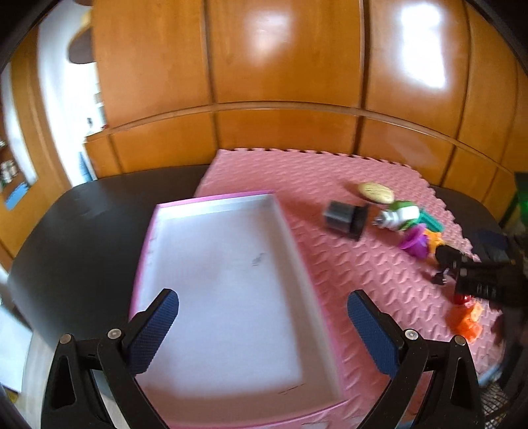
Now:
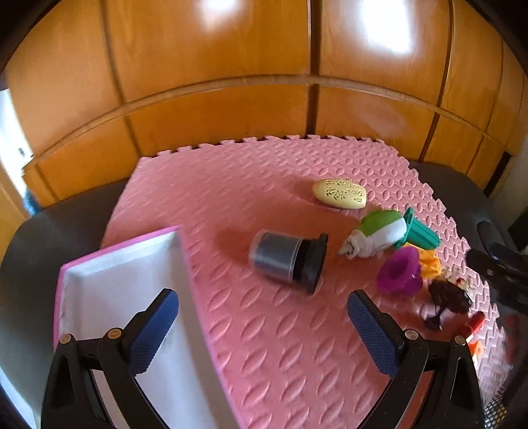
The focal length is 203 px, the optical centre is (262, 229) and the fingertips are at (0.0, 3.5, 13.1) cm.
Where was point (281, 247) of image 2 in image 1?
[342, 209]
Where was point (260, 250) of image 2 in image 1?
[329, 210]
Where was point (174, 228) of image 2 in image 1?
[267, 192]
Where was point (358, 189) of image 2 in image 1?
[388, 190]
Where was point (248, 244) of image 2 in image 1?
[316, 211]
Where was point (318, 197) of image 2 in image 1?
[361, 192]
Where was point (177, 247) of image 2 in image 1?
[269, 206]
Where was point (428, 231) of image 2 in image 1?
[434, 221]
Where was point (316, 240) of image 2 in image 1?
[363, 207]
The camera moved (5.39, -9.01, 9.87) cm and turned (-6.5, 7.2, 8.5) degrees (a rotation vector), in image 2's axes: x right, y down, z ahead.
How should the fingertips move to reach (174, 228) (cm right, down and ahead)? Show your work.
Same point in image 1: (267, 192)
Lens distortion: too large to triangulate
Depth by eye ≈ 20.1 cm
Right of the camera ≈ -9.3 cm
Down from the camera ≈ -0.1 cm
From the fingertips = (right, down, depth) - fingertips = (-9.3, -0.1, 20.1) - (0.0, 3.5, 13.1) = (-9.3, -3.6, 7.0) cm
Would the fingertips close on that exact spot? no
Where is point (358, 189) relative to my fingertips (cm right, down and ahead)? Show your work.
Same point in image 1: (388, 190)
Lens distortion: too large to triangulate
Depth by eye ≈ 24.6 cm
Right of the camera ≈ 12.9 cm
Down from the camera ≈ -5.4 cm
From the fingertips = (right, down, depth) - fingertips = (12.9, -5.4, 24.6) - (0.0, 3.5, 13.1) = (12.9, -8.9, 11.5) cm
Would the fingertips close on that exact spot? no
